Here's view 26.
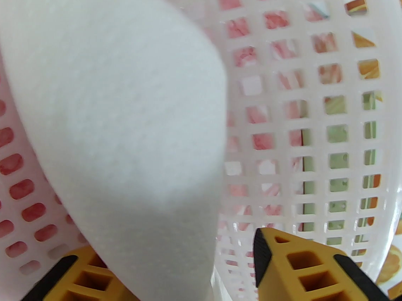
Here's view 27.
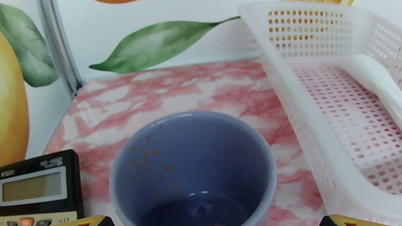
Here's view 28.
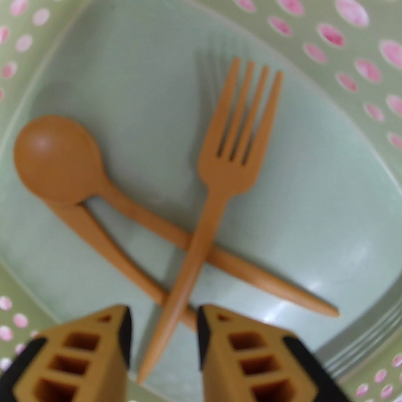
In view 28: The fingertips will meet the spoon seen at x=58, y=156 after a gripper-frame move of 1.8 in to the left, 2.0 in up and 1.6 in forward.
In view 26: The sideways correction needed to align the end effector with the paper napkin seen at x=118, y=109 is 0.5 in to the left.
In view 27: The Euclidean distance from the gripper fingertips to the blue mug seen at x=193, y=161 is 3.1 in.
